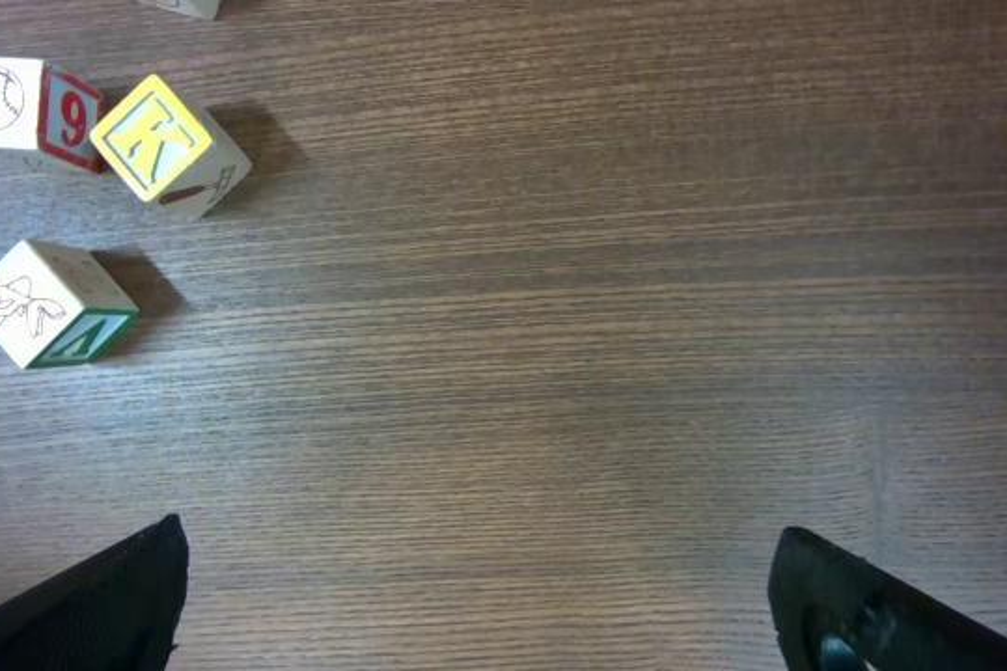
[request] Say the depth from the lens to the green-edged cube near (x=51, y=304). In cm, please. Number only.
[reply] 18.9
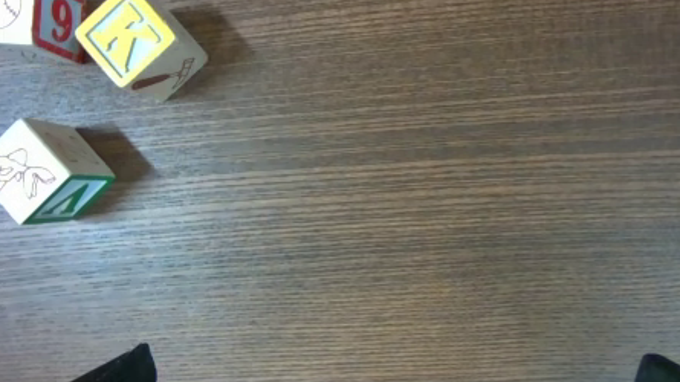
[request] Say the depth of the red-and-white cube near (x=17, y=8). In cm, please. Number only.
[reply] 19.0
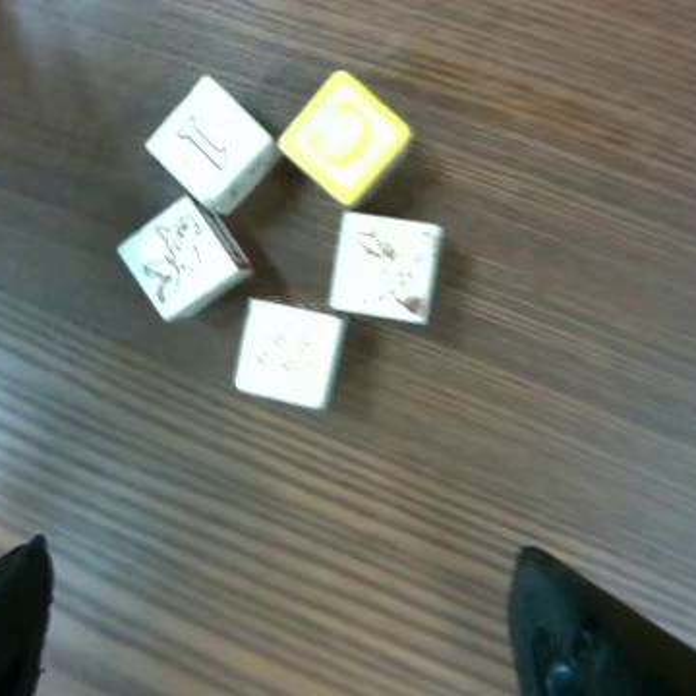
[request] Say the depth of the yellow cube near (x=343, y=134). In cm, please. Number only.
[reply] 18.9
